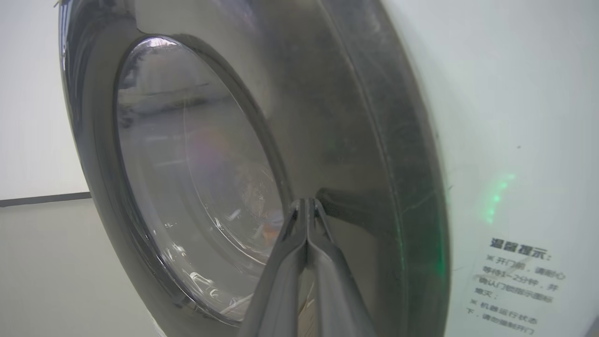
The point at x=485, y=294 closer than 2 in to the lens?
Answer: No.
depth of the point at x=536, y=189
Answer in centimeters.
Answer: 7.3 cm.
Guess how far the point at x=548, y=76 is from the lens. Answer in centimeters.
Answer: 6.5 cm.
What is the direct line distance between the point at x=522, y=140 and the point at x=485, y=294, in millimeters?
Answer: 62 mm.
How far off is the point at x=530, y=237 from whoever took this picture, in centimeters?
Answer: 7.7 cm.
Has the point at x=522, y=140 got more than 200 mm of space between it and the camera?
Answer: No.
